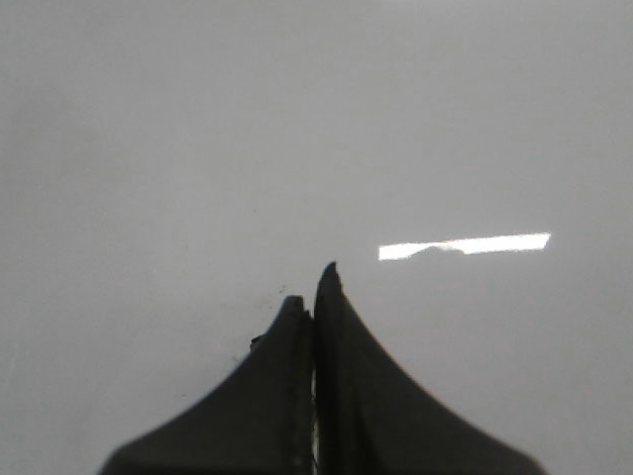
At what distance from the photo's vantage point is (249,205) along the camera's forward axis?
1.180ft

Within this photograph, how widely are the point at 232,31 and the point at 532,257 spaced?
0.895 ft

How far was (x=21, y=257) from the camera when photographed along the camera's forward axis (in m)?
0.363

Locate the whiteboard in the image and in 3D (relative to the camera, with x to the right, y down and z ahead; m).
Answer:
(197, 149), at (-0.088, -0.065, 0.364)

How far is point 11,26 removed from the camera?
376 mm

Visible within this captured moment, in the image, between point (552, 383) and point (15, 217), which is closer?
point (552, 383)

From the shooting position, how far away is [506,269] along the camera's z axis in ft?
1.140

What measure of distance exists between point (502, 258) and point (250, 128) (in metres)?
0.203

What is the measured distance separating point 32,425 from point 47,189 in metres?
0.167

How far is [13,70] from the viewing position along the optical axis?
373 millimetres

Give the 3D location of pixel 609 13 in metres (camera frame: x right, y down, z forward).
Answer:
(0.212, -0.162, 0.354)

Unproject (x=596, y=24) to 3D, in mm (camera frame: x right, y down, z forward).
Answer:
(202, -153, 354)

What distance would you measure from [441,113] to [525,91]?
6.1 centimetres

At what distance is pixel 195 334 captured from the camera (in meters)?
0.354

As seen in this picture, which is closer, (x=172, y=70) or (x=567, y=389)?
(x=567, y=389)

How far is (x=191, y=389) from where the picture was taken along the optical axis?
0.352m

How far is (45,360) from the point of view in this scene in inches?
14.06
